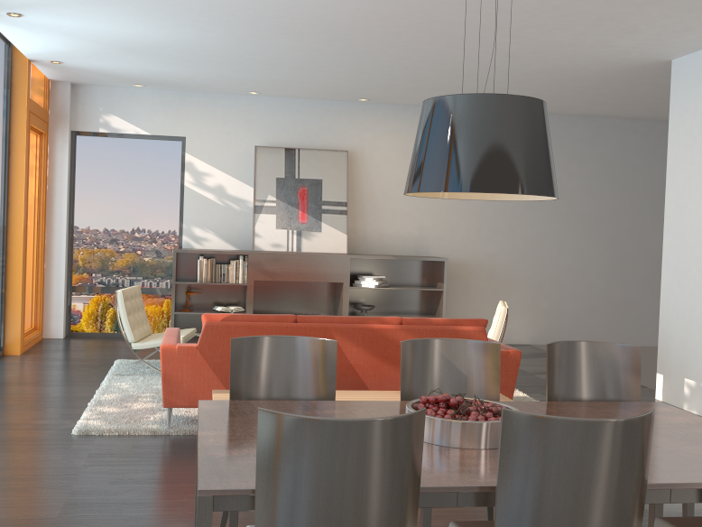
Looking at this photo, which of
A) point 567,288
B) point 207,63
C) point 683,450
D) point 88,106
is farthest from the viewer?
point 567,288

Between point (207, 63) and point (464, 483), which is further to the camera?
point (207, 63)

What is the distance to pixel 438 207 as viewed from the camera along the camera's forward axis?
10.7 metres

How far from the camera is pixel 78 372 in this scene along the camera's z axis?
301 inches

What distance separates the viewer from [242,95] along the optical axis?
10.2 m

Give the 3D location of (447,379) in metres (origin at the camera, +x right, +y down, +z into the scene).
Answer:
(0.45, 0.54, 3.78)

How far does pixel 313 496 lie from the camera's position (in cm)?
213

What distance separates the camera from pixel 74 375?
746 cm

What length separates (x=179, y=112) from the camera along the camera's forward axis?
10.0 m

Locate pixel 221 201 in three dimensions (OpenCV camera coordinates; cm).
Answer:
(-166, -79, 1019)

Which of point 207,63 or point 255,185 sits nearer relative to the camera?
point 207,63

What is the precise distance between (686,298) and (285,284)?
4541 millimetres

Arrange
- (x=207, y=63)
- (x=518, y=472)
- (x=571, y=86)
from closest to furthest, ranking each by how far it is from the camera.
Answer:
1. (x=518, y=472)
2. (x=207, y=63)
3. (x=571, y=86)

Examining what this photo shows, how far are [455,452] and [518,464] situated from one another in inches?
19.6

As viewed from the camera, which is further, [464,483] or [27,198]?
[27,198]

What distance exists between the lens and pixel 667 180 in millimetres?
7492

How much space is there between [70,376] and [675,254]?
18.6 ft

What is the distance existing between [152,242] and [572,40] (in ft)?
18.8

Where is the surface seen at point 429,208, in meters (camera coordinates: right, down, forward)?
(1.05, -0.74, 10.70)

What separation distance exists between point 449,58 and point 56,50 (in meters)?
3.88

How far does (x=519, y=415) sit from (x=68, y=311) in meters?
8.66

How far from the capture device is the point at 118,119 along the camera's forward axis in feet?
32.5

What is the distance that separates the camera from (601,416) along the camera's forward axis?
344cm
